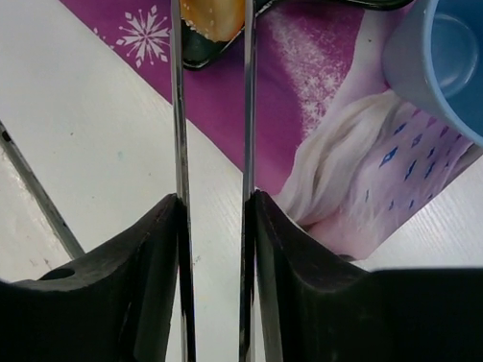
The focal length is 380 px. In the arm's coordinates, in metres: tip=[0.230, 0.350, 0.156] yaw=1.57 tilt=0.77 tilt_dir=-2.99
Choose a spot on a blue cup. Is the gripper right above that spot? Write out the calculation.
Blue cup: at (461, 54)
Going straight down, the gripper lands at: (249, 158)
Offset right in the picture ~ 0.135 m
Offset up in the picture ~ 0.068 m
Picture right, in the arm's axes = (cos(yaw), sin(yaw)) = (cos(1.57), sin(1.57)) = (0.001, 1.000)
Picture up, in the arm's axes = (-sin(yaw), cos(yaw)) = (-1.000, 0.001)
Move = offset right * picture right + offset up * picture up = 0.135 * (0.001, 1.000) + 0.068 * (-1.000, 0.001) = (-0.068, 0.135) m
New position = tip + move = (0.230, 0.350) + (-0.068, 0.135) = (0.162, 0.485) m
Distance to move = sqrt((-0.068)**2 + 0.135**2) = 0.151 m
Lined up (within 0.02 m)? 0.151 >= 0.02, so no
